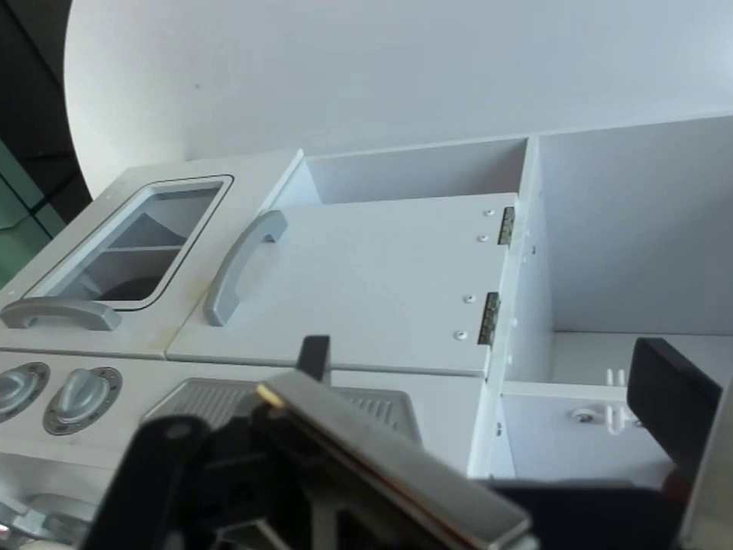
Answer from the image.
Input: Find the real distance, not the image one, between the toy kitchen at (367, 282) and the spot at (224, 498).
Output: 31.6 cm
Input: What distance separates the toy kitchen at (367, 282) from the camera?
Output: 41.7 cm
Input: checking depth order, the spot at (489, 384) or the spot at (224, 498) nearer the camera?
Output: The spot at (224, 498)
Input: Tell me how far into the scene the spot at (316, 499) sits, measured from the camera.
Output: 9.5 cm
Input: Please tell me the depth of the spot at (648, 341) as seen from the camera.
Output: 15.3 cm
